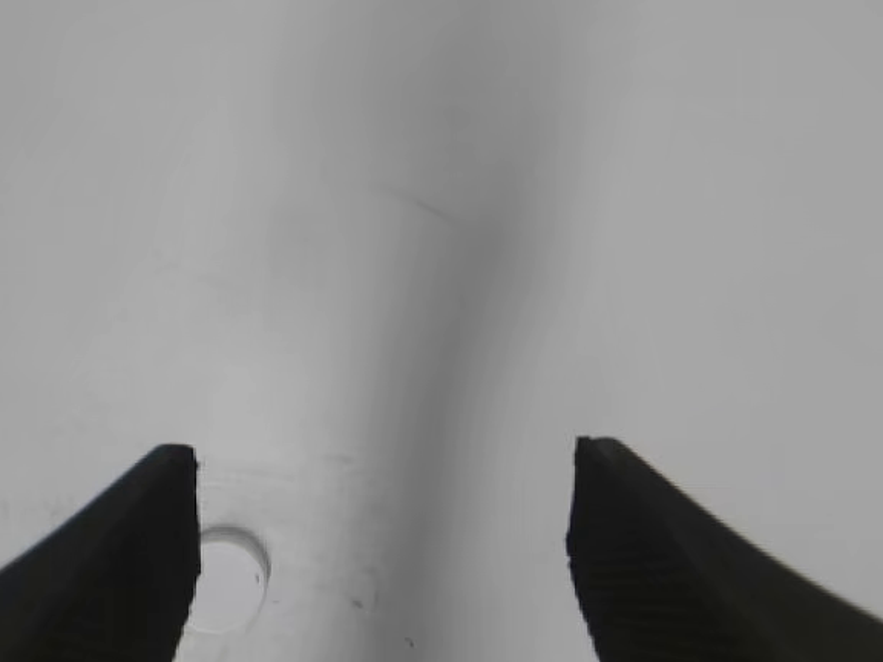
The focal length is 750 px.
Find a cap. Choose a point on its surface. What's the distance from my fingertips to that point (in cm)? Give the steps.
Where the fingertips would meet: pixel (388, 497), depth: about 12.1 cm
Cap: pixel (229, 580), depth: about 31.6 cm
Ahead = object depth - fingertip depth = 31.6 - 12.1 = 19.5 cm
Right of the fingertips: about -6.9 cm
Down from the fingertips: about 7.5 cm
Straight-line distance = sqrt(ahead^2 + right^2 + down^2) = sqrt(19.5^2 + (-6.9)^2 + 7.5^2) = 22.0 cm
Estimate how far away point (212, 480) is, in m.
0.313
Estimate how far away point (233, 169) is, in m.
0.306
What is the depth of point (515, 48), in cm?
31.3
